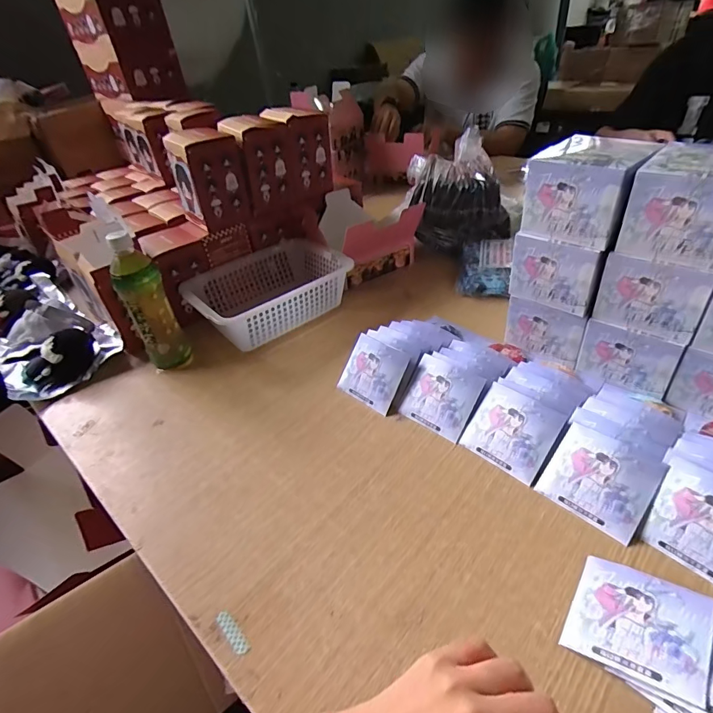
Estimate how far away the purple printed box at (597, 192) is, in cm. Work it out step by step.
Endpoints: (519, 232), (662, 145)
Actual span ≈ 20.2 cm
Span in the image = √((662 - 519)² + (232 - 145)²) = 167 px
Focal length ≈ 430 px
Depth = focal length × actual span / span in the image = 430 × 20.2 / 167 = 52.0 cm
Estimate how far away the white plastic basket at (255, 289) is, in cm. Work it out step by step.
Endpoints: (209, 321), (343, 254)
Actual span ≈ 27.3 cm
Span in the image = √((343 - 209)² + (321 - 254)²) = 150 px
Depth = focal length × actual span / span in the image = 430 × 27.3 / 150 = 78.3 cm
